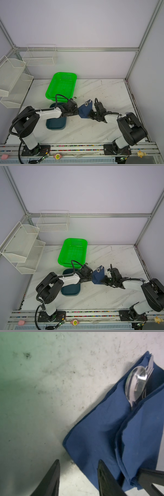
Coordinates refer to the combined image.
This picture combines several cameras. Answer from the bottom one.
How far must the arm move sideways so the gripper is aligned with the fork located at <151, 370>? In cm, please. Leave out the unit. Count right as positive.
12.1
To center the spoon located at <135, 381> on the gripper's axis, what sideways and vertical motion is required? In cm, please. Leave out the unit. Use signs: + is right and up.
8.1, 6.6
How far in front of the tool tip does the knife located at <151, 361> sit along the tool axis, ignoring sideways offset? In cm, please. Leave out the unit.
11.0
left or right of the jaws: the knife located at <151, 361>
right
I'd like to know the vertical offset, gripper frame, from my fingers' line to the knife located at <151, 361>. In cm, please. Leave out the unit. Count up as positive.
9.1
